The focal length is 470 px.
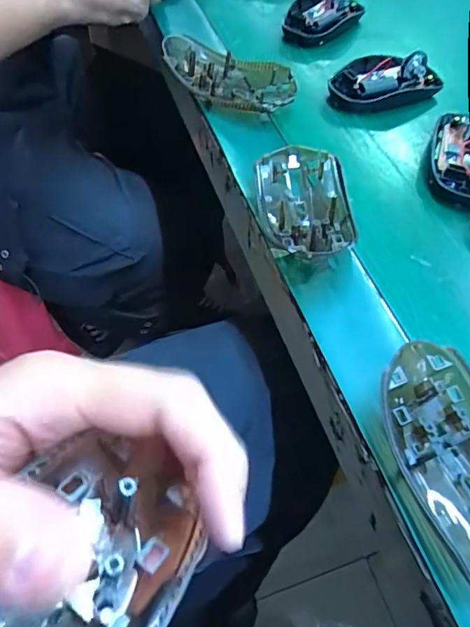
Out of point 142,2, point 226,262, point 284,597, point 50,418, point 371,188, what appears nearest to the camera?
point 50,418

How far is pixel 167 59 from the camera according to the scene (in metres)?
0.380

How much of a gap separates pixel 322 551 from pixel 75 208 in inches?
29.77

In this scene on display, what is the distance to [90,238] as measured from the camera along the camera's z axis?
0.550 meters

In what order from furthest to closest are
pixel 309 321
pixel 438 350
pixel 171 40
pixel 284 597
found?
pixel 284 597
pixel 171 40
pixel 309 321
pixel 438 350

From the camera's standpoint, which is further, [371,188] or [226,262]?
[226,262]

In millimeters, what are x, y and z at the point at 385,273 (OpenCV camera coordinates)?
(97, -25, 303)

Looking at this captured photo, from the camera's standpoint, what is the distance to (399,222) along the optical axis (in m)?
0.329

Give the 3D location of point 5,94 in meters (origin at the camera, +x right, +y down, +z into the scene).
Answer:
(-0.288, -0.274, 0.593)

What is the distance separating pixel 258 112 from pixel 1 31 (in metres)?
0.202

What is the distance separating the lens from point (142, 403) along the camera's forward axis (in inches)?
5.18

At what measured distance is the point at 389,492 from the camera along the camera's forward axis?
22.9 centimetres

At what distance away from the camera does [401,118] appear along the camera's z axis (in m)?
0.404

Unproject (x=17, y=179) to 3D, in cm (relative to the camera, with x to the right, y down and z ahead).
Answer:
(-24.2, -14.9, 52.6)

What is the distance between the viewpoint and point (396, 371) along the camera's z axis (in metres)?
0.232

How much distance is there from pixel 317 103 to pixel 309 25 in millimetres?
96

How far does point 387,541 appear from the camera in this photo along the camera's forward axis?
869 millimetres

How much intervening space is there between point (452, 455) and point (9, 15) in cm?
42.4

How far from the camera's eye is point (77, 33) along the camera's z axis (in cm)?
77.6

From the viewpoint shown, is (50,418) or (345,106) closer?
(50,418)

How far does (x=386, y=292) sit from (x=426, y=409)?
0.277 feet

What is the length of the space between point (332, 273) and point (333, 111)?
7.12 inches

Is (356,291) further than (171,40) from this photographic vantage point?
No
